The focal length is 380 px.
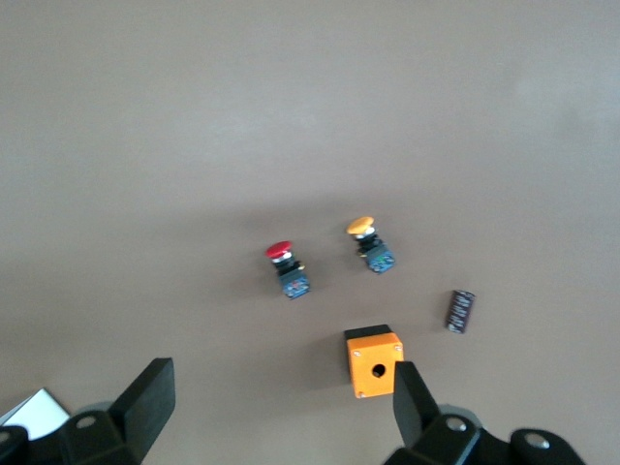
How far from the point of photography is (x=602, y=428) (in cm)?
66.5

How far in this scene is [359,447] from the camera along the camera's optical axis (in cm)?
62.6

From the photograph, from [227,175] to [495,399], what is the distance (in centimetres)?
57.4

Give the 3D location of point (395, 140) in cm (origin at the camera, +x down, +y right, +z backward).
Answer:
(-13.3, 11.9, -53.4)

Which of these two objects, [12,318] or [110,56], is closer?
[110,56]

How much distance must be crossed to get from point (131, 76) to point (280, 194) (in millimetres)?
248

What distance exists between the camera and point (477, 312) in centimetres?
59.8

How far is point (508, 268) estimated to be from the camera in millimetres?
589

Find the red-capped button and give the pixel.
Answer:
[287, 269]

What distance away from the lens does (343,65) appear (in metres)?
0.508

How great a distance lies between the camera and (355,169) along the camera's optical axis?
53.7cm

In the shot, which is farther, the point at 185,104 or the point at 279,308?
the point at 279,308

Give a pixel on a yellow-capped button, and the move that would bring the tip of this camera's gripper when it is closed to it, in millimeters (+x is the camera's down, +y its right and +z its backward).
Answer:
(371, 244), offset (-45, 95, -370)

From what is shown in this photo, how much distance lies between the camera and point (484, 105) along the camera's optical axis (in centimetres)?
53.6

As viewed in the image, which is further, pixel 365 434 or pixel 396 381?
pixel 365 434

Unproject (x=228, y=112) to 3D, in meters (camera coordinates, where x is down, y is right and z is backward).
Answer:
(-0.164, -0.114, -0.506)

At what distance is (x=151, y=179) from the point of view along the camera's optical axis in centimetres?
51.3

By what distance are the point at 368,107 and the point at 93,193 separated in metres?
0.397

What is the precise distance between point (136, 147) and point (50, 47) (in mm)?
155
